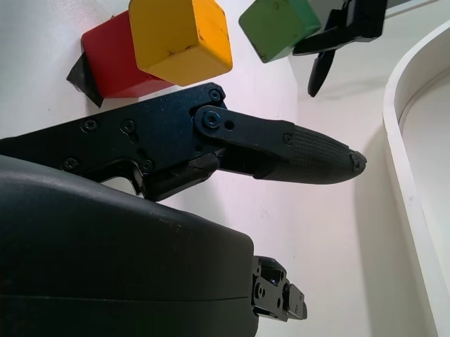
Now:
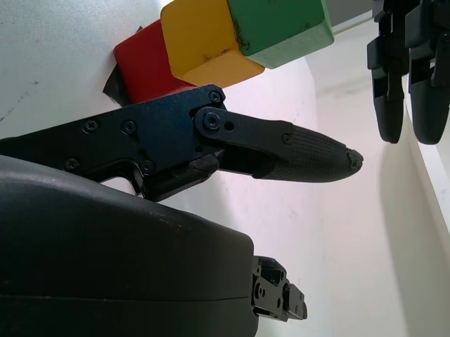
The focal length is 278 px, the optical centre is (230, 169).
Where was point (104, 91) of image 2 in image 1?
[68, 79]
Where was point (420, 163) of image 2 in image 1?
[392, 170]
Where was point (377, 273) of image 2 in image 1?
[346, 275]
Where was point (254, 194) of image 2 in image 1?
[225, 192]
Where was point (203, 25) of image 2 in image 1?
[169, 20]
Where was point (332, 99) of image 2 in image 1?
[314, 103]
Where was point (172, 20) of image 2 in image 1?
[140, 13]
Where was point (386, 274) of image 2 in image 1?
[354, 275]
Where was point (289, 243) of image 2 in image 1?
[259, 242]
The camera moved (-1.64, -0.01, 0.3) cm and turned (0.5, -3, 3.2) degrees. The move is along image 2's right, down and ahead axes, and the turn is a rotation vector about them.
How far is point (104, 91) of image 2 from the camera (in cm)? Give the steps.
Match in image 1: (68, 79)
Lens distortion: small
With the camera's turn undone = (68, 79) rotated by (-0.5, 3, -3.2) degrees = (83, 93)
Disparity in x = 83 - 104 = -21 px
Pixels from centre = 83 - 230 = -147 px
Depth = (focal length * move right - pixels from centre * move ahead) / disparity = (278 * (-1.64) - (-147) * 0.3) / (-21) = (-455.92 - (-44.1)) / (-21) = -411.82 / (-21) = 19.6 cm
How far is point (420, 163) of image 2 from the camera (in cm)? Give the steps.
Match in image 1: (392, 170)
Lens distortion: small
With the camera's turn undone = (392, 170) rotated by (-0.5, 3, -3.2) degrees = (412, 163)
Disparity in x = 412 - 420 = -8 px, too small to triangulate
Estimated depth ~ 59.8 cm
